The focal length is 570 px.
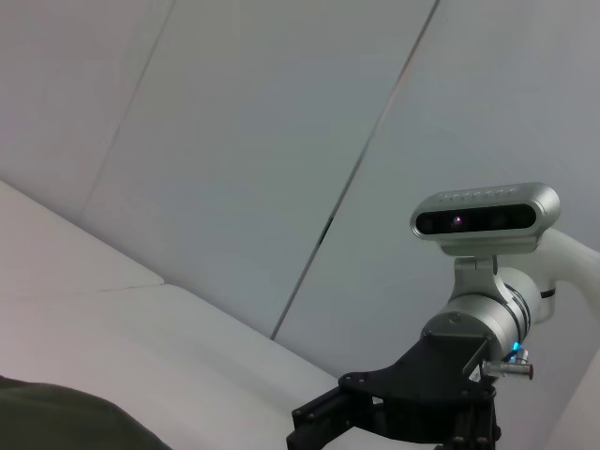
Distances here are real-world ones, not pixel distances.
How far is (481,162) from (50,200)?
706 mm

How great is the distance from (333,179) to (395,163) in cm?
9.4

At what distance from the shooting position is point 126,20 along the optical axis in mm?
950

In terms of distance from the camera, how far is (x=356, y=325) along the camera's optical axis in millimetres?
848

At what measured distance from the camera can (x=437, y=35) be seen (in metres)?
0.822

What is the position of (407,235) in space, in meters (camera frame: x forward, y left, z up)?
(0.830, -0.165, -0.010)

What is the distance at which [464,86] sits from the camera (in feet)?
2.664

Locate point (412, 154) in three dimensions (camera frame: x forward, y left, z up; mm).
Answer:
(830, -171, 108)

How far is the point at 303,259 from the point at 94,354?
1.268 feet

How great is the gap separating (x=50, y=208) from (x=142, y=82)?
269 mm

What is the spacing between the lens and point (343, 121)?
857mm

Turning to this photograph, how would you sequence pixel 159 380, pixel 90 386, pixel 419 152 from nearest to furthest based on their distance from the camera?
pixel 90 386
pixel 159 380
pixel 419 152

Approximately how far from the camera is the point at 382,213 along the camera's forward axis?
2.755 ft

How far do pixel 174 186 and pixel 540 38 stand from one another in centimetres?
57.9

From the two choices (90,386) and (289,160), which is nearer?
(90,386)

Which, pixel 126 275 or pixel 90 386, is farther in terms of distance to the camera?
pixel 126 275

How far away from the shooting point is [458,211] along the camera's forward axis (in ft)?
1.303

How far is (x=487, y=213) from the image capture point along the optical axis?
0.387 metres

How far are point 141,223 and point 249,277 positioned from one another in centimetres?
20.8

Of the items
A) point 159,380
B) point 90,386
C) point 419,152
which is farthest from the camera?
point 419,152

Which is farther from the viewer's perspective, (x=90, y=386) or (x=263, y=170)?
(x=263, y=170)

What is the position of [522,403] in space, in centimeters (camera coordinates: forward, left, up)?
(77.7, -30.8, -23.6)

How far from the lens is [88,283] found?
72.8 cm
